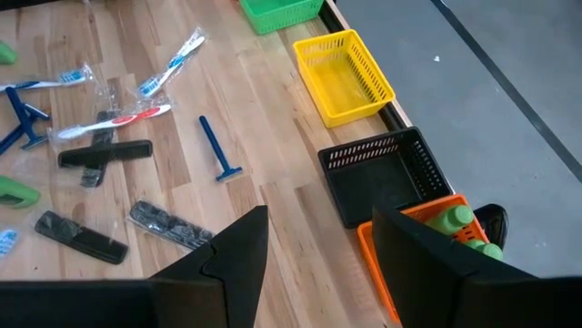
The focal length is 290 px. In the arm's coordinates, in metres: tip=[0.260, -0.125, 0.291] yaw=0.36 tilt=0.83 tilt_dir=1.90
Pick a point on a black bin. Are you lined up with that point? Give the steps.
Black bin: pixel (383, 165)
Going straight down, the gripper lands at: (296, 283)
Error right in the image ≈ 0.134 m
Error up in the image ≈ 0.170 m
Image right, in the arm's axes = (cos(yaw), sin(yaw)) = (cos(0.36), sin(0.36)) = (0.936, 0.352)
Image up, in the arm's axes = (-sin(yaw), cos(yaw)) = (-0.352, 0.936)
Move = error right * image right + error up * image up = 0.134 * (0.936, 0.352) + 0.170 * (-0.352, 0.936) = (0.066, 0.206) m
New position = tip + move = (0.260, -0.125) + (0.066, 0.206) = (0.326, 0.081) m
Distance to move = sqrt(0.066^2 + 0.206^2) = 0.216 m
Lined up (within 0.02 m)? 0.216 >= 0.02, so no
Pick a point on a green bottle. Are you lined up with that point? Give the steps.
Green bottle: pixel (456, 217)
Going straight down, the gripper lands at: (296, 283)
Error right in the image ≈ 0.175 m
Error up in the image ≈ 0.061 m
Image right, in the arm's axes = (cos(yaw), sin(yaw)) = (cos(0.36), sin(0.36)) = (0.936, 0.352)
Image up, in the arm's axes = (-sin(yaw), cos(yaw)) = (-0.352, 0.936)
Move = error right * image right + error up * image up = 0.175 * (0.936, 0.352) + 0.061 * (-0.352, 0.936) = (0.142, 0.119) m
New position = tip + move = (0.260, -0.125) + (0.142, 0.119) = (0.402, -0.006) m
Distance to move = sqrt(0.142^2 + 0.119^2) = 0.185 m
Lined up (within 0.02 m)? 0.185 >= 0.02, so no
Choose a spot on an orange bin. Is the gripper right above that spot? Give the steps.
Orange bin: pixel (423, 212)
Going straight down, the gripper lands at: (296, 283)
Error right in the image ≈ 0.162 m
Error up in the image ≈ 0.081 m
Image right, in the arm's axes = (cos(yaw), sin(yaw)) = (cos(0.36), sin(0.36)) = (0.936, 0.352)
Image up, in the arm's axes = (-sin(yaw), cos(yaw)) = (-0.352, 0.936)
Move = error right * image right + error up * image up = 0.162 * (0.936, 0.352) + 0.081 * (-0.352, 0.936) = (0.123, 0.133) m
New position = tip + move = (0.260, -0.125) + (0.123, 0.133) = (0.383, 0.008) m
Distance to move = sqrt(0.123^2 + 0.133^2) = 0.181 m
Lined up (within 0.02 m)? 0.181 >= 0.02, so no
